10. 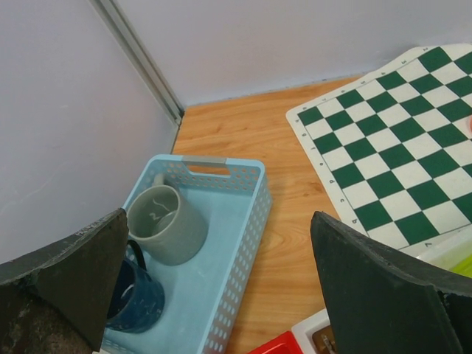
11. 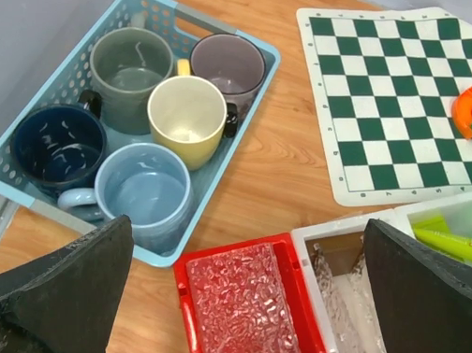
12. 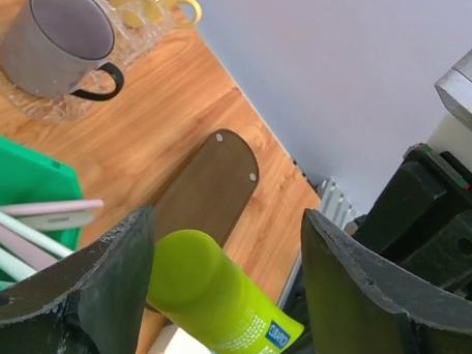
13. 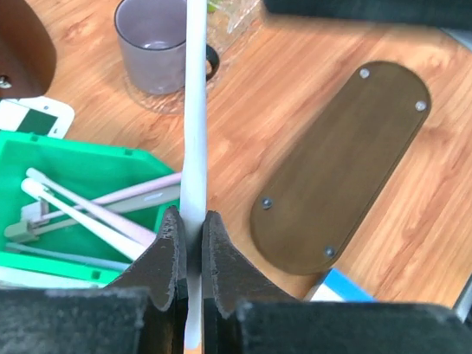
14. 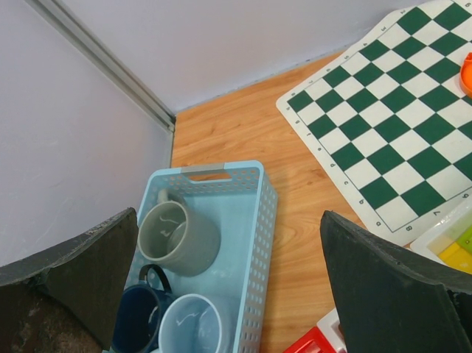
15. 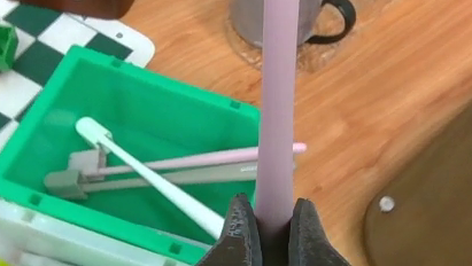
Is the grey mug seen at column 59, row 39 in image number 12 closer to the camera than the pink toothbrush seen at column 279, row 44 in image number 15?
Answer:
No
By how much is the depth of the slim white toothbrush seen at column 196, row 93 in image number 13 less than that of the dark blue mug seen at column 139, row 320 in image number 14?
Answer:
33.6 centimetres
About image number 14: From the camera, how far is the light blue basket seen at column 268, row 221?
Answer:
45.1 centimetres
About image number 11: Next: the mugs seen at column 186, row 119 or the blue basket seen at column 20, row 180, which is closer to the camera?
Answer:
The blue basket
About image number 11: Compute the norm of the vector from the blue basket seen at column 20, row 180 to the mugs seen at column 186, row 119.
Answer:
18.2 centimetres
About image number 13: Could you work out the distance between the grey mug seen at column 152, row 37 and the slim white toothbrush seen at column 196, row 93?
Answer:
37.5 centimetres
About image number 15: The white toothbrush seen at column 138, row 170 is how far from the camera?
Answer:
37.1 centimetres
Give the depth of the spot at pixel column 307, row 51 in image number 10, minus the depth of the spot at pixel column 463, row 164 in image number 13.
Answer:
12.0 centimetres
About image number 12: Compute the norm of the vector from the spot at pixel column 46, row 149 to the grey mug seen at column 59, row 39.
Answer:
11.3 centimetres
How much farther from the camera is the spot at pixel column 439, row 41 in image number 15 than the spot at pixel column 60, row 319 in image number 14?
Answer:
44.4 centimetres
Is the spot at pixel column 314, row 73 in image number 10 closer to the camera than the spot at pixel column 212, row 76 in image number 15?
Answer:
No
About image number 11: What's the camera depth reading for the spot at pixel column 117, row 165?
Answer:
42.1 centimetres
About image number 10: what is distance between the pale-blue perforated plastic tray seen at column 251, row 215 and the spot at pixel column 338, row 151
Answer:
19.9 centimetres
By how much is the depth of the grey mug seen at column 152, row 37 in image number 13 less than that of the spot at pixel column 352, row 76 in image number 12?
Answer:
32.1 centimetres
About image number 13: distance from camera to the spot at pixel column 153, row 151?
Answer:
42.6 centimetres
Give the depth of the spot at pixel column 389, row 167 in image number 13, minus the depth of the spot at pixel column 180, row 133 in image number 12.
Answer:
-18.2 centimetres
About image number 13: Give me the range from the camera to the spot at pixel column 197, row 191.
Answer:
12.1 centimetres
